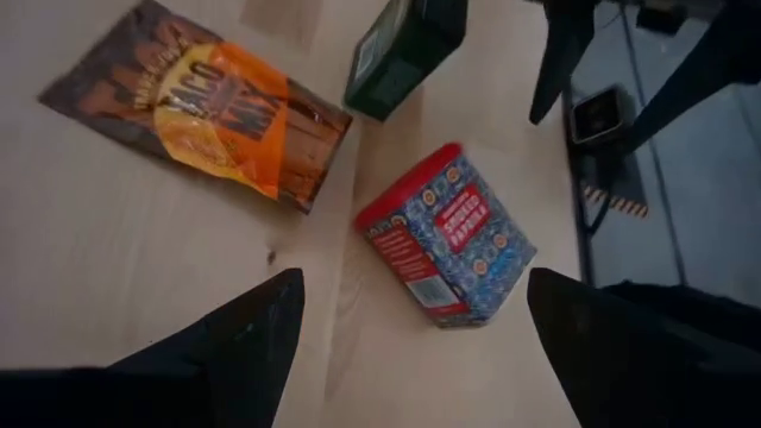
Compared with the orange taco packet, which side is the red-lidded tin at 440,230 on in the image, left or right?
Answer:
Right
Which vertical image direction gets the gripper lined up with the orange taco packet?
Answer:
Up
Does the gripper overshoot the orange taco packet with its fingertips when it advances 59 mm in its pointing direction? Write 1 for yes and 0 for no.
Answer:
0
